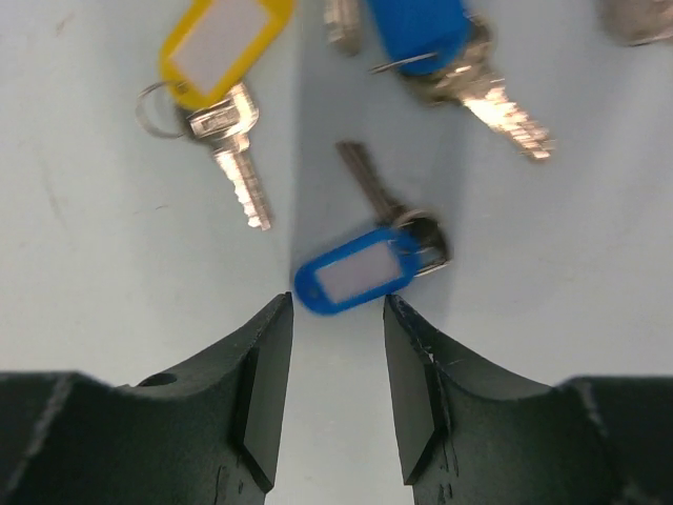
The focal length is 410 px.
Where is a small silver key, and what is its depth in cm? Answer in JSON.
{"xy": [419, 223], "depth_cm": 13.5}
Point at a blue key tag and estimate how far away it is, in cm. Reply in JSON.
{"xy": [376, 263], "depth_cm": 14.4}
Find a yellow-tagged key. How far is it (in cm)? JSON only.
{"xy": [221, 37], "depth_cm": 11.6}
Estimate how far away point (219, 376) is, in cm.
7.6
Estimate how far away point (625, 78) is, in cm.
10.9
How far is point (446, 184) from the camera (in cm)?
13.0
